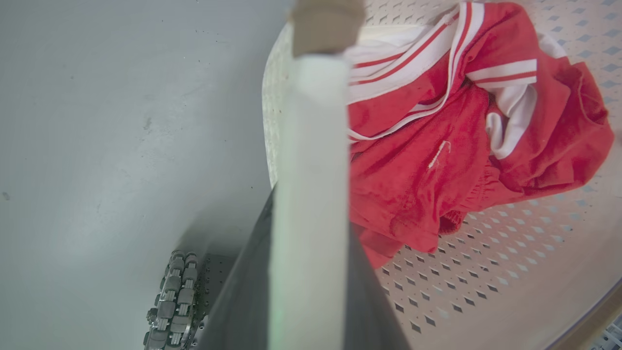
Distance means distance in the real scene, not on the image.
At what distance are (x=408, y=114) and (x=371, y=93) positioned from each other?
0.037 metres

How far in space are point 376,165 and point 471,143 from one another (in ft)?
0.272

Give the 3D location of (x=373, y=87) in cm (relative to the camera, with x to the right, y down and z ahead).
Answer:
(5.1, -6.4, 18.9)

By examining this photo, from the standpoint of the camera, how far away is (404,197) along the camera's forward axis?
8.71 inches

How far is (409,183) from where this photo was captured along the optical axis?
0.218 metres

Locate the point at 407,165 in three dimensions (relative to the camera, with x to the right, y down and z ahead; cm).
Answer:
(8.7, -0.2, 21.1)

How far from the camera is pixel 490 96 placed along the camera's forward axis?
19.4 cm

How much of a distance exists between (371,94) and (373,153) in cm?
5.2

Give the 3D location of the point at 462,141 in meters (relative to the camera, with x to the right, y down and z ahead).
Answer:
(0.134, -0.023, 0.206)

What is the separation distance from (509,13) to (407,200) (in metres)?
0.163

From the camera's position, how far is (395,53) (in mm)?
184

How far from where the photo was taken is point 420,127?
0.205 m

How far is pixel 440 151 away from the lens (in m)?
0.207

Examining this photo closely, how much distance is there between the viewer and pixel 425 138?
8.02 inches

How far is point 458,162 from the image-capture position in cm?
21.0

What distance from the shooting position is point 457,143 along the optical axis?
206mm

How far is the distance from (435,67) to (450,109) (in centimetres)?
3.8
